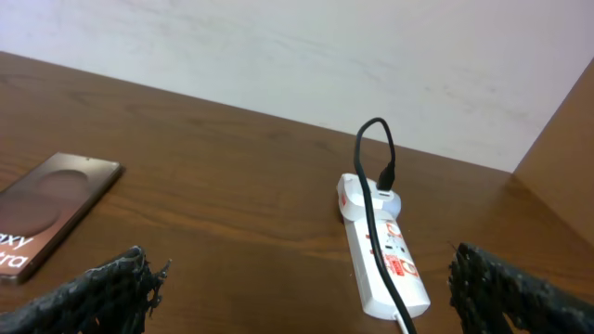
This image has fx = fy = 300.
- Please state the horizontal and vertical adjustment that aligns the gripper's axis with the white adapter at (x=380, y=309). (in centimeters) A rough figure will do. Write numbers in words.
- right by eight centimetres, then down by sixteen centimetres
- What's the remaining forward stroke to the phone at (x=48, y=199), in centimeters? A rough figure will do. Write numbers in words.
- seventeen centimetres
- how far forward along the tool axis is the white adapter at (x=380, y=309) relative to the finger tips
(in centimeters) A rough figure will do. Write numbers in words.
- twelve centimetres
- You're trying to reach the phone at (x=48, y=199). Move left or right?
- left
